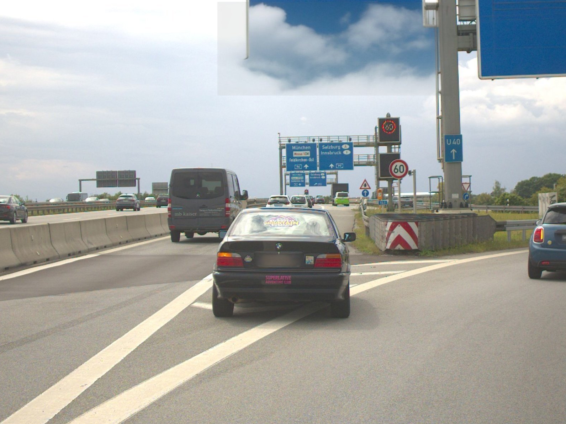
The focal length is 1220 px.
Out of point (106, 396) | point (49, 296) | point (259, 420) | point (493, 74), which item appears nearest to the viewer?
point (259, 420)

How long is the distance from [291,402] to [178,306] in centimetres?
763

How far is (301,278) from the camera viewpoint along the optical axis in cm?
1393

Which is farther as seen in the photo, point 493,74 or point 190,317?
point 493,74

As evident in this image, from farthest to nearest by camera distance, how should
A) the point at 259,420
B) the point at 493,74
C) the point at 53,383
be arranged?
the point at 493,74 > the point at 53,383 > the point at 259,420

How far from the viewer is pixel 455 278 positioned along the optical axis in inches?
876

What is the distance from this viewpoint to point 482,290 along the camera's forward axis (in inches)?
772

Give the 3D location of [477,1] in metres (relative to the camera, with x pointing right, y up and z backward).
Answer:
(6.34, 6.84, -39.70)

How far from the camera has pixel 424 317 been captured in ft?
49.9

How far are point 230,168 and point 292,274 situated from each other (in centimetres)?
2274

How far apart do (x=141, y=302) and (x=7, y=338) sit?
4251 millimetres

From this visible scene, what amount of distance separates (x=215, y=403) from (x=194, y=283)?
37.8ft

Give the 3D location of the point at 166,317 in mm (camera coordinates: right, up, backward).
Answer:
(-1422, -1285, -14868)

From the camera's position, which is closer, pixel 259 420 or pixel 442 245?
pixel 259 420

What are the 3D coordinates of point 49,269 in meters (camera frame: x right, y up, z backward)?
(-4.57, -1.12, -23.93)

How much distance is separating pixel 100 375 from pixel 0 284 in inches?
401

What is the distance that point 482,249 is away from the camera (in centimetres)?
3216

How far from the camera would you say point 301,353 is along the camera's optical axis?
11677 millimetres

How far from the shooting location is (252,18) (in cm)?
3924

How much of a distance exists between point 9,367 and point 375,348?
3647 mm

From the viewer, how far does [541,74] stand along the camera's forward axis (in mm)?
39140

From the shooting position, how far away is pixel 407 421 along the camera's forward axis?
8.35 m

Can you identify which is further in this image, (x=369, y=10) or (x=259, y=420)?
(x=369, y=10)
